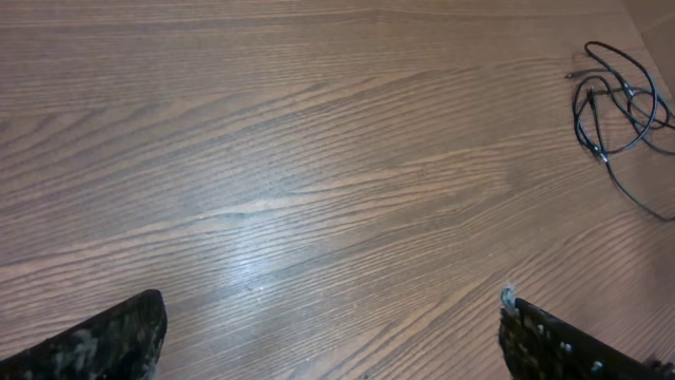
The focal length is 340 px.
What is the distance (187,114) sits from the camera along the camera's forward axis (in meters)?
0.35

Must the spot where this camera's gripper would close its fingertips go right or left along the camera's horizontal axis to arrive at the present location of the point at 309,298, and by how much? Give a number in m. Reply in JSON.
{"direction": "left", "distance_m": 0.028}

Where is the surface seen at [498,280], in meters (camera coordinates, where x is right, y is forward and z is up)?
(0.199, 0.426, -0.112)

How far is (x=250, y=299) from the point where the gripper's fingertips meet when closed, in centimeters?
24.9

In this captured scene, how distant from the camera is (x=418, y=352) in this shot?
0.36 m

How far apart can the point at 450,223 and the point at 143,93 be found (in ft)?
1.21

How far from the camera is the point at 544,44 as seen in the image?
0.60m

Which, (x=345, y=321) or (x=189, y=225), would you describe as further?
(x=345, y=321)

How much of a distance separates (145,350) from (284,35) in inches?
15.69

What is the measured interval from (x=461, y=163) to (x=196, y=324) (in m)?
0.36

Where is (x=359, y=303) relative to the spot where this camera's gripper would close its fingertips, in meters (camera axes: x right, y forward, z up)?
(0.022, 0.261, -0.084)

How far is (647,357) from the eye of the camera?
479 millimetres

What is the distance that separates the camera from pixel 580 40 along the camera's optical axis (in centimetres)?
63.9

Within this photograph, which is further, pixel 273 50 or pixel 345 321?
pixel 273 50

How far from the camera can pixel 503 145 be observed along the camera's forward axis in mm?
493

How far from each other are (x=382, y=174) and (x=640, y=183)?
503 millimetres

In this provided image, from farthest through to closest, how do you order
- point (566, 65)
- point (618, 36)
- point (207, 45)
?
point (618, 36) → point (566, 65) → point (207, 45)

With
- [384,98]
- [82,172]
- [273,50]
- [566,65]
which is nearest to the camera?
[82,172]

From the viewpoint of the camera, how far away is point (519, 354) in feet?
0.28

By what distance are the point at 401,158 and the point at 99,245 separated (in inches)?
12.71

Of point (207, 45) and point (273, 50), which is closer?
point (207, 45)

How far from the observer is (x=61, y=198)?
290mm

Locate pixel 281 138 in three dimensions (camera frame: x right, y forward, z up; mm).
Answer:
(-63, 375, 56)

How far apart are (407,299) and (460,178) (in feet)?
0.57

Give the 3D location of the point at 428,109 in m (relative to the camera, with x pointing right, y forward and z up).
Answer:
(0.121, 0.461, 0.109)

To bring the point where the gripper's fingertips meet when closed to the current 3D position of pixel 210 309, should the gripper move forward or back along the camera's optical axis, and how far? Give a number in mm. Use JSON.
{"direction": "forward", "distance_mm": 212}

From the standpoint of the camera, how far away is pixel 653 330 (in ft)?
1.64
